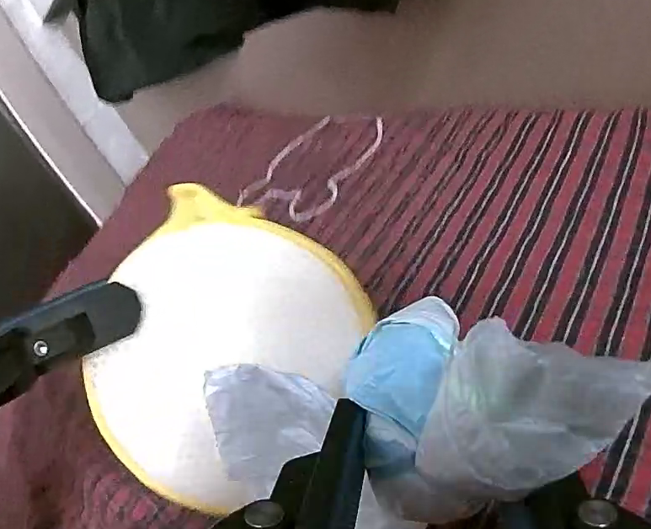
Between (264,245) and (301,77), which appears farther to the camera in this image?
(301,77)

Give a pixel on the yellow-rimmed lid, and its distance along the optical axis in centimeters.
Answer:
(226,335), 16.7 centimeters

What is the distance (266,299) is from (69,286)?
0.405 m

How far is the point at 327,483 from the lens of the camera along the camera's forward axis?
0.086 metres

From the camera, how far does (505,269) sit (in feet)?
0.671

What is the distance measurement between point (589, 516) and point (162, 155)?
1.807 ft

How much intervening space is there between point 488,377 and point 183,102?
621 millimetres

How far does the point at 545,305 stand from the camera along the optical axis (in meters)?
0.181

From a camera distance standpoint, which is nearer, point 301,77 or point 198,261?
point 198,261

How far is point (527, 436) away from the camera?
0.072m

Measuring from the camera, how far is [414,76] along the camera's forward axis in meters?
0.334

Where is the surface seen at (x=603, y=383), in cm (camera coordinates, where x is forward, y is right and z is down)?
(6.9, 4.1, 1.8)

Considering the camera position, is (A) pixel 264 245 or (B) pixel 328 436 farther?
(A) pixel 264 245

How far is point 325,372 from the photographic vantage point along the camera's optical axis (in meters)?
0.160

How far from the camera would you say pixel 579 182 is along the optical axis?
21.6cm

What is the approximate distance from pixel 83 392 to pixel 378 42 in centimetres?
30.7

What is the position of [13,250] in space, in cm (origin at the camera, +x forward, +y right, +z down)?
(200.2, -139.8, -7.1)

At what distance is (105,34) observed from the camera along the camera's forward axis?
1.731 ft
